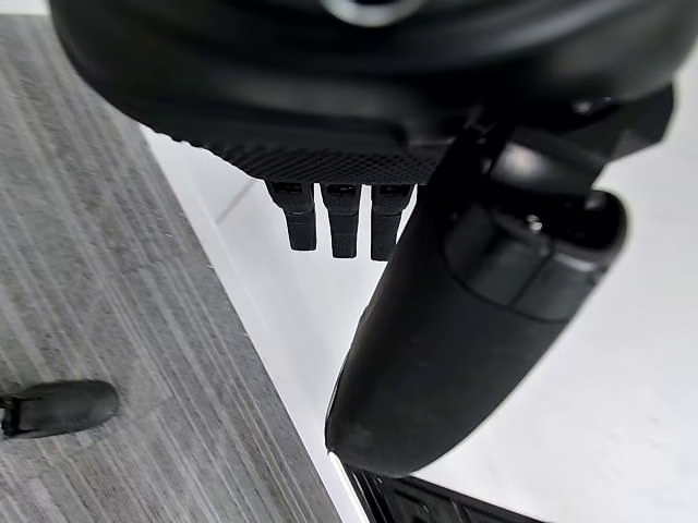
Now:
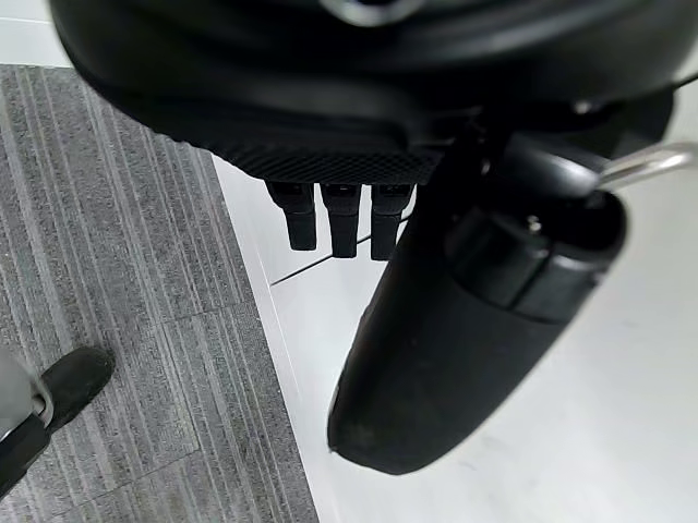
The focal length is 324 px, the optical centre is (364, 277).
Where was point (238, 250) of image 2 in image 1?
[174, 196]
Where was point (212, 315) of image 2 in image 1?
[160, 265]
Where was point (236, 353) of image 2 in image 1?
[194, 302]
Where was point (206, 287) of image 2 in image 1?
[148, 237]
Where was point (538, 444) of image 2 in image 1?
hidden
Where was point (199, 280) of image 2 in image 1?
[138, 231]
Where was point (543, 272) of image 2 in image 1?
on the gripper
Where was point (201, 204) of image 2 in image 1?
[126, 151]
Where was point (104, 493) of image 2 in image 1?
[80, 449]
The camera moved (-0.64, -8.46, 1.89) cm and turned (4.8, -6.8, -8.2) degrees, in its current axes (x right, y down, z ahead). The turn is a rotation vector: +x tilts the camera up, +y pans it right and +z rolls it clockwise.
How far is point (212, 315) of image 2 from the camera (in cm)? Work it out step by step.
Same point in image 1: (160, 265)
Lens distortion: small
With the camera's turn undone = (160, 265) rotated by (-4.8, 6.8, 8.2) degrees = (212, 268)
Disparity in y = 268 - 315 = -47 px
Pixels from centre = 268 - 277 = -9 px
Depth = (focal length * move down - pixels from centre * move ahead) / disparity = (324 * (-8.46) - (-9) * 1.89) / (-47) = (-2741.04 - (-17.01)) / (-47) = -2724.03 / (-47) = 58.0 cm
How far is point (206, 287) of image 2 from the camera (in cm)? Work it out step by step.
Same point in image 1: (148, 237)
Lens distortion: small
With the camera's turn undone = (148, 237) rotated by (-4.8, 6.8, 8.2) degrees = (207, 241)
Disparity in y = 241 - 287 = -46 px
Pixels from centre = 241 - 277 = -36 px
Depth = (focal length * move down - pixels from centre * move ahead) / disparity = (324 * (-8.46) - (-36) * 1.89) / (-46) = (-2741.04 - (-68.04)) / (-46) = -2673 / (-46) = 58.1 cm
